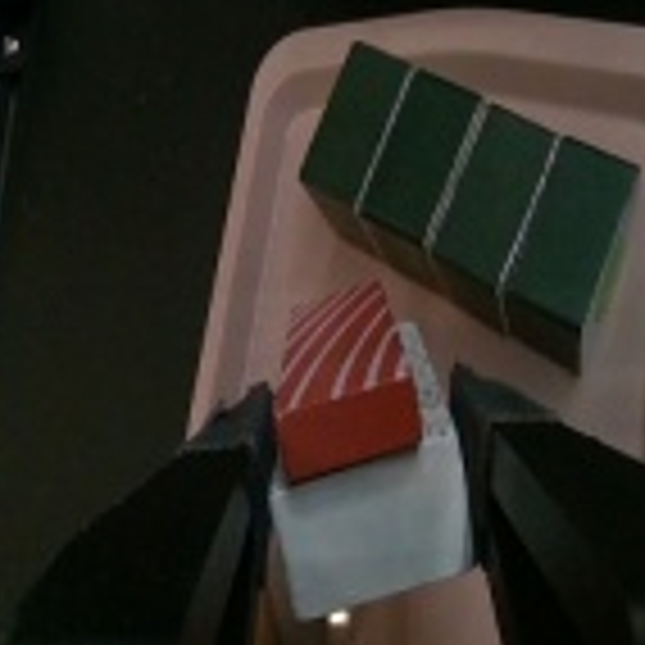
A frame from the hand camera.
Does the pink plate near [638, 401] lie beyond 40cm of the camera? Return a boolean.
false
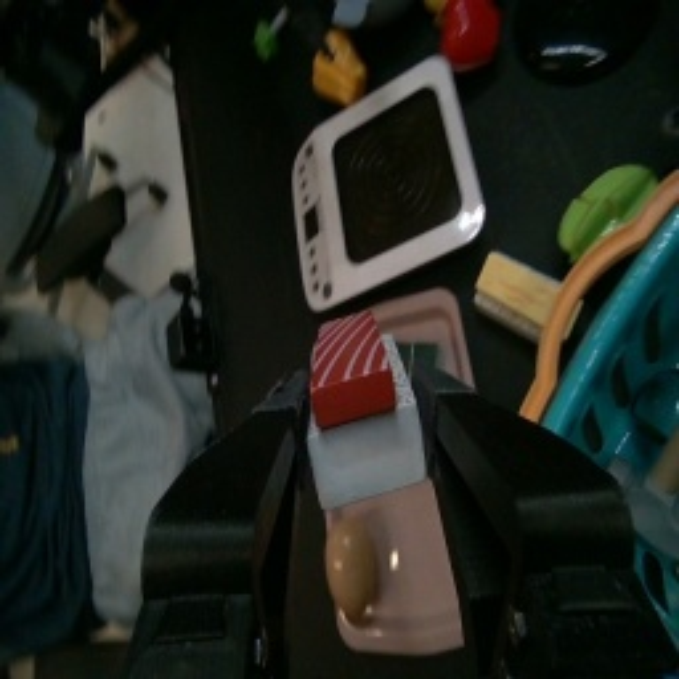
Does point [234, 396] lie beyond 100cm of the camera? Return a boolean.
false
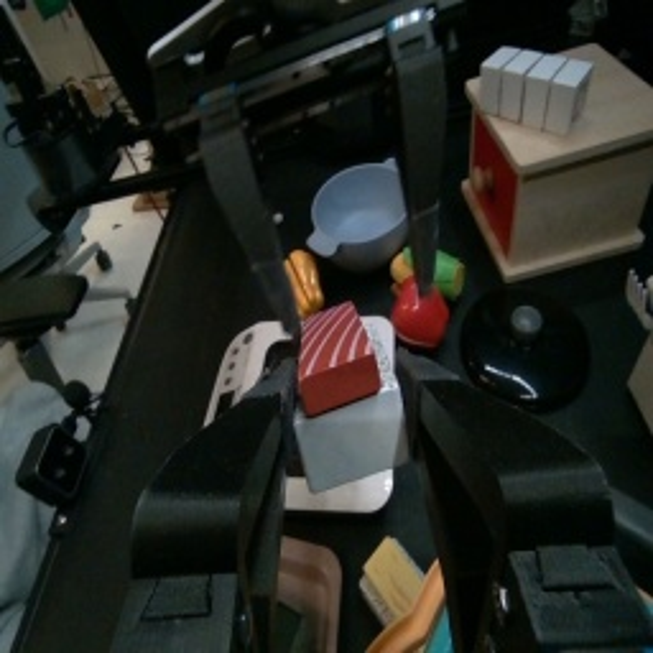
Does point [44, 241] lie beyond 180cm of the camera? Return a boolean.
false
